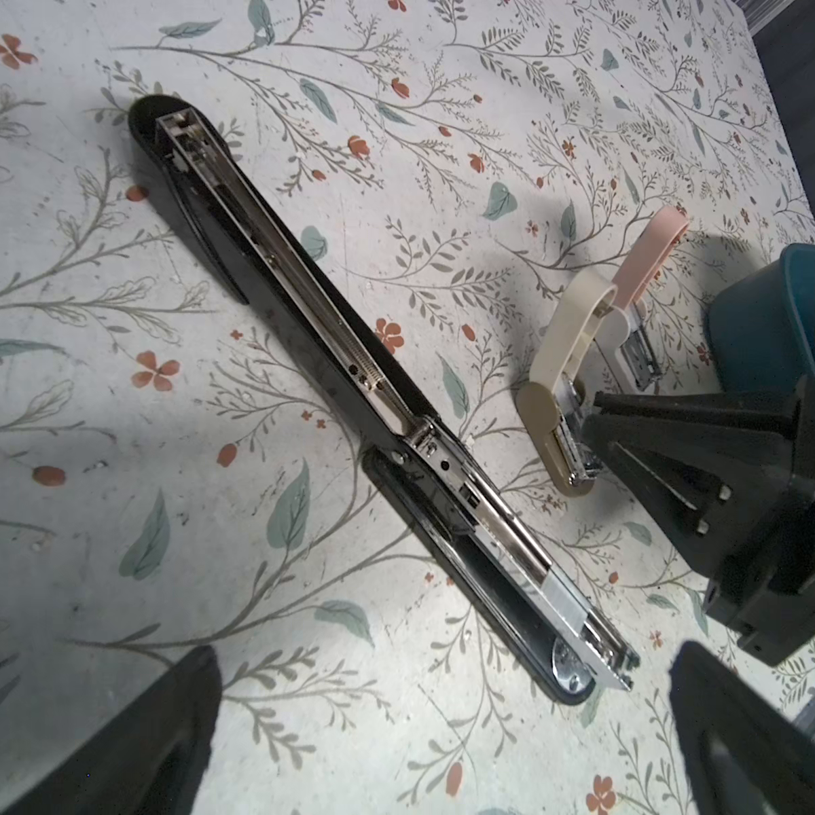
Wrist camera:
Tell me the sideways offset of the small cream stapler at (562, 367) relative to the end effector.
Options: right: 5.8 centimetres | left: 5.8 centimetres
right: 5.8 centimetres

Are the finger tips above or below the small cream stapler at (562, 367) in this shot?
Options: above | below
below

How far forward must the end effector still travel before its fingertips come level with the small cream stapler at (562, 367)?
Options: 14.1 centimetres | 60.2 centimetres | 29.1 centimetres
14.1 centimetres

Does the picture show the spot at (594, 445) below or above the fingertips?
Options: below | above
above

